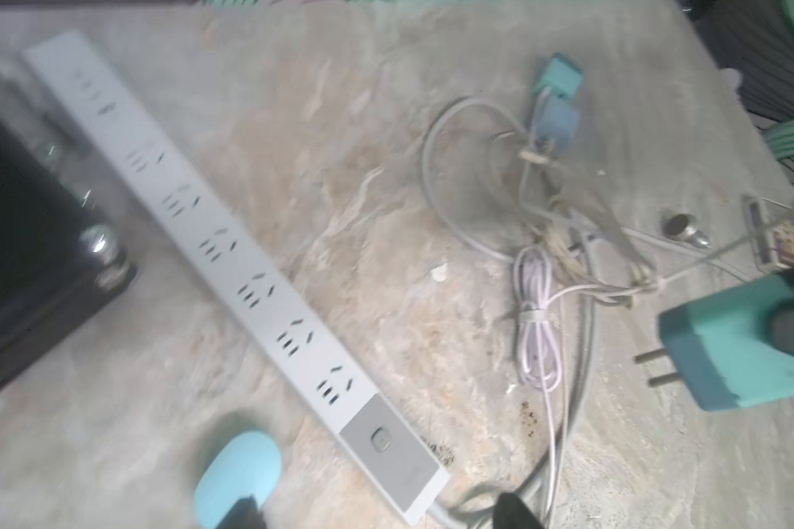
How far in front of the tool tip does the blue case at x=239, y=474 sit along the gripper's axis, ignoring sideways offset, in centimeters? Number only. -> 11
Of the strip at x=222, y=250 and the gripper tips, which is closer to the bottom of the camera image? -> The gripper tips
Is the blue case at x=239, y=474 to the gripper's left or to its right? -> left
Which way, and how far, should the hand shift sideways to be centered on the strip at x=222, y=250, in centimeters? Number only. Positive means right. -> -11
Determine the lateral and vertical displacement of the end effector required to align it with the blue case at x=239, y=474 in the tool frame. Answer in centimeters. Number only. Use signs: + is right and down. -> -9, 12
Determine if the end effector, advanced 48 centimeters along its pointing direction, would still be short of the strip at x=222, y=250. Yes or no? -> No
